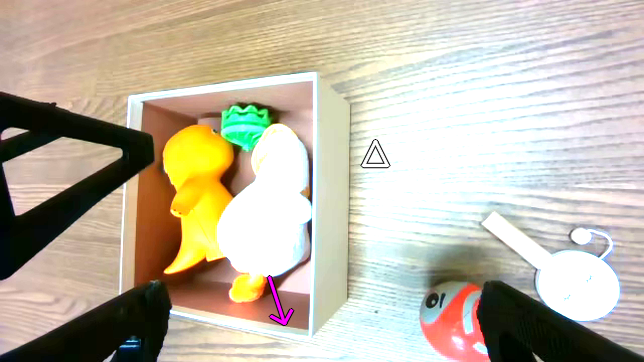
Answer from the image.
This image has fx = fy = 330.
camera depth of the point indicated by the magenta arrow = 9.7 in
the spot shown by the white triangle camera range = 12.2 in
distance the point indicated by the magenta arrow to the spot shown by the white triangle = 6.6 in
